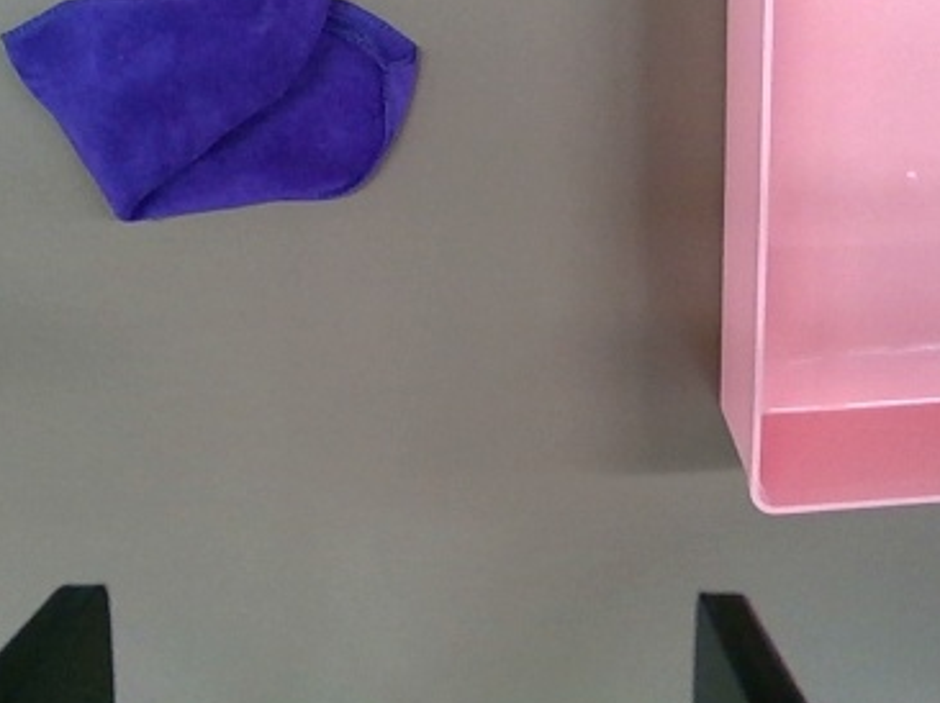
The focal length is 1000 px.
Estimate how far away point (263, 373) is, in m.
0.62
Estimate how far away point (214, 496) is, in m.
0.64
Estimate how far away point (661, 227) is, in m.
0.60
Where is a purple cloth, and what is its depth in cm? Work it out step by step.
Location: (229, 85)
Endpoints: (89, 166), (355, 5)
Size in pixels = sqrt((355 - 89)^2 + (166 - 5)^2) = 311 px
Actual size: about 17.0 cm
Distance from the camera = focal length * actual size / size in pixels = 1000 * 17.0 / 311 = 54.7 cm
